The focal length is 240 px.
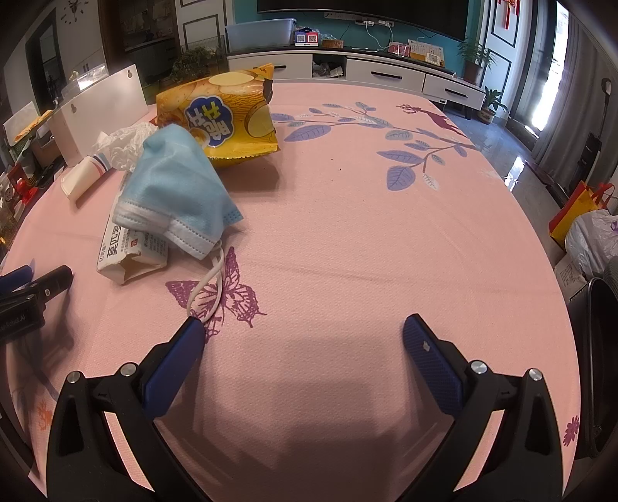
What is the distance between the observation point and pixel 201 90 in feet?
0.425

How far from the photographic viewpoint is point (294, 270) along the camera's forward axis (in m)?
0.134

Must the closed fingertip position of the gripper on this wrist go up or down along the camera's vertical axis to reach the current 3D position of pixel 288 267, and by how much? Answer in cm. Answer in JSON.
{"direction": "up", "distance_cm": 2.8}

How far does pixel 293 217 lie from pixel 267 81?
106 millimetres

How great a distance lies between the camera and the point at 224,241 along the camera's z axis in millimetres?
147

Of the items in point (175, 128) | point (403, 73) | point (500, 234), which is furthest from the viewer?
point (403, 73)

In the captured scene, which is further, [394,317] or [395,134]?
[395,134]

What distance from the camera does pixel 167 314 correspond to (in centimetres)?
11.6

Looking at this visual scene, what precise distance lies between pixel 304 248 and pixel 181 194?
0.253 ft

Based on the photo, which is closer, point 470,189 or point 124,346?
point 124,346

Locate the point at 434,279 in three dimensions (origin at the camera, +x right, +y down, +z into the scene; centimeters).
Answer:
(7.8, 1.7, 12.9)

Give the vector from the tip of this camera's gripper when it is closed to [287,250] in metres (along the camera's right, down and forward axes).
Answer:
(-0.012, -0.037, 0.013)

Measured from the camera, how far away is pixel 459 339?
0.106m

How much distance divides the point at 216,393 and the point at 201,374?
13mm

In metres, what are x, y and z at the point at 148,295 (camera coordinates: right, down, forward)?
(-0.097, 0.027, 0.122)

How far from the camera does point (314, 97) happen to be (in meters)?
0.312

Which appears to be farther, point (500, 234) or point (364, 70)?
point (364, 70)

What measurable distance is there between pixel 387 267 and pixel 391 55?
72.96 inches

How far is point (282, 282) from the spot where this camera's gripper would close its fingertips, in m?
0.024

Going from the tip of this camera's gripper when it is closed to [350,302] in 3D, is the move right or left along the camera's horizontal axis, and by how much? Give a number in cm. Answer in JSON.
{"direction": "right", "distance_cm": 2.2}

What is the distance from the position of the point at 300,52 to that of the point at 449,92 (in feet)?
3.884

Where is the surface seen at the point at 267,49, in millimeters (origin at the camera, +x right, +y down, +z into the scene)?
(-278, -1436, 1213)

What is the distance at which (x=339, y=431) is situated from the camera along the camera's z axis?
83mm

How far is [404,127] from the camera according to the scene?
0.257 m

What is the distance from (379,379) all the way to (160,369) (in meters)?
0.095

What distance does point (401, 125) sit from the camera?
26.0cm

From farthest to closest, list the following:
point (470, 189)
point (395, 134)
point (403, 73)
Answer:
point (403, 73) → point (395, 134) → point (470, 189)
